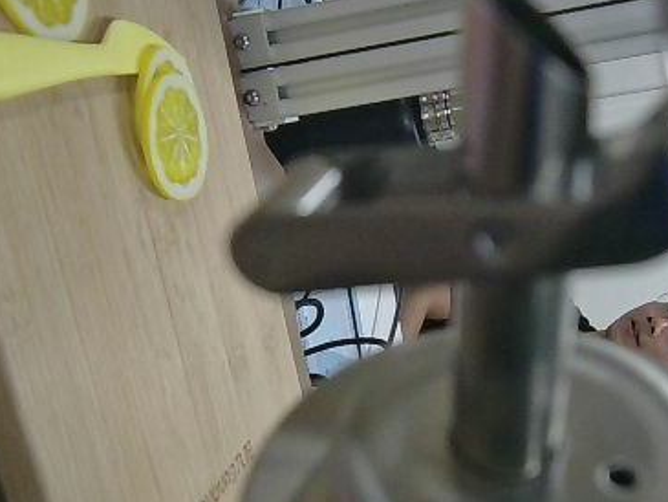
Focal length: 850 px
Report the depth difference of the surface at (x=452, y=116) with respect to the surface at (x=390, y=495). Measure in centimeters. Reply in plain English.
From the viewpoint, the surface at (x=452, y=116) is farther than the surface at (x=390, y=495) by approximately 52.0cm.
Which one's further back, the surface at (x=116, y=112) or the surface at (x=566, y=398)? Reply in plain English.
For the surface at (x=116, y=112) versus the surface at (x=566, y=398), the deeper object is the surface at (x=116, y=112).
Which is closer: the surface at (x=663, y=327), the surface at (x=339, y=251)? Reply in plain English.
In this photo, of the surface at (x=663, y=327) and the surface at (x=339, y=251), the one closer to the camera is the surface at (x=339, y=251).
